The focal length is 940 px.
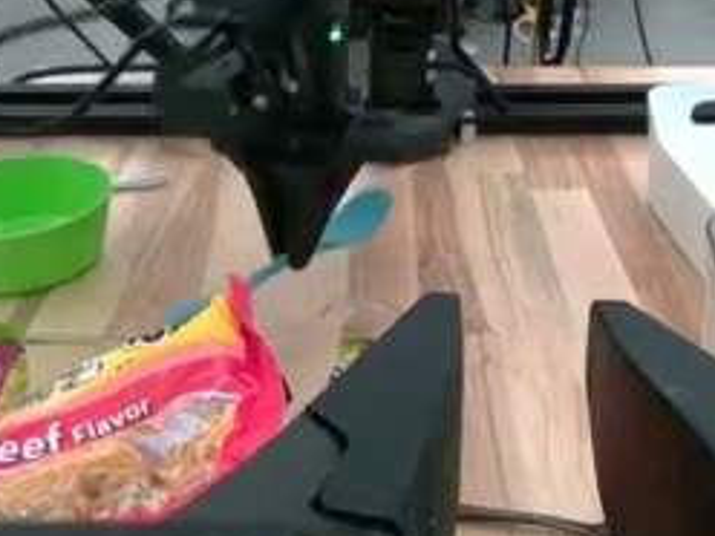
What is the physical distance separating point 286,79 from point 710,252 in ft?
0.92

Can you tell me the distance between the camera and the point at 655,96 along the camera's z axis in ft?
2.16

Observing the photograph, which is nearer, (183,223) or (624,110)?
(183,223)

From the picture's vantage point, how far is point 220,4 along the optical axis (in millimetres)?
425

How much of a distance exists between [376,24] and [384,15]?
0.46 inches

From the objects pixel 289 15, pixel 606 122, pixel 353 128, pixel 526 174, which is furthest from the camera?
pixel 606 122

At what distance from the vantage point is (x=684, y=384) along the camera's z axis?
79 mm

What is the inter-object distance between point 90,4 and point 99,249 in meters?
0.25

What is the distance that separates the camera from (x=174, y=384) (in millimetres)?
299

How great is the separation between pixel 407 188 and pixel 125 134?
257 mm

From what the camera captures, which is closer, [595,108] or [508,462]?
[508,462]

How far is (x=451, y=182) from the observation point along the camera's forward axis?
2.310 feet

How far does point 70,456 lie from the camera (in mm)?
282

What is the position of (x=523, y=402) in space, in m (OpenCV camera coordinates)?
(0.086, 0.068, 0.484)

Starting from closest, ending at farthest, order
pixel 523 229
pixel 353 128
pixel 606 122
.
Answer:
pixel 353 128 < pixel 523 229 < pixel 606 122

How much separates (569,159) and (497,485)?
0.37 m

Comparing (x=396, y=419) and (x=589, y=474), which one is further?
(x=589, y=474)

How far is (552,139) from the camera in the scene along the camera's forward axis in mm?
772

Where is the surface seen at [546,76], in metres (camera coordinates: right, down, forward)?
(0.182, -0.185, 0.879)

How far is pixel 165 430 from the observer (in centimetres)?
28.4

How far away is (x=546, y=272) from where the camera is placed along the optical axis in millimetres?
590

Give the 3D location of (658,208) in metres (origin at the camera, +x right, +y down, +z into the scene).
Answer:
(0.215, -0.042, 0.650)

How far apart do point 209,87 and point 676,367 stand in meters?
0.39
